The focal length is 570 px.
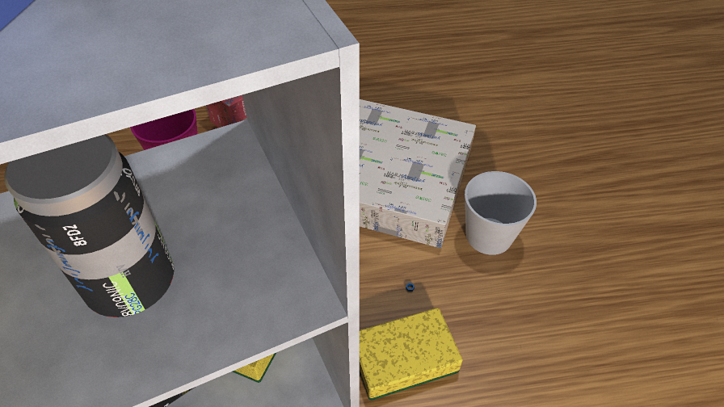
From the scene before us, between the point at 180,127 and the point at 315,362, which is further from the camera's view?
the point at 180,127

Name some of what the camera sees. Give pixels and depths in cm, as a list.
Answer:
- jar (94, 224): 33.8 cm
- cup (498, 207): 77.1 cm
- sponge (406, 354): 62.9 cm

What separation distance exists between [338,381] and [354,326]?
0.175 meters

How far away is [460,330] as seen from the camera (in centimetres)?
68.3

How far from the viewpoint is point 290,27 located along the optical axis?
251 millimetres

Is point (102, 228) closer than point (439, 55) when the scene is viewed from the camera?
Yes

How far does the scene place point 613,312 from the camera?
699 millimetres

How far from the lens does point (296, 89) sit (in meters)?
0.332

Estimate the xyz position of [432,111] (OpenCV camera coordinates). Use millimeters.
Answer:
(116, -151, 932)

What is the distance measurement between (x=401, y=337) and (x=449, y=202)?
0.194m

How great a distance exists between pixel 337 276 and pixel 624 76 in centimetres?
79.9

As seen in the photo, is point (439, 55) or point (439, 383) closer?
point (439, 383)

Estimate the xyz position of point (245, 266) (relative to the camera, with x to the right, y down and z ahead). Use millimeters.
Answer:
(-92, 50, 450)

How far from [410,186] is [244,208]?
319 millimetres

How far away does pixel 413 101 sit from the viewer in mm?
947

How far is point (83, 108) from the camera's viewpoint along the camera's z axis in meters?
0.217

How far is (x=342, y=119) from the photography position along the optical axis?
27.1cm

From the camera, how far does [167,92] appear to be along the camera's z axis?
0.223m
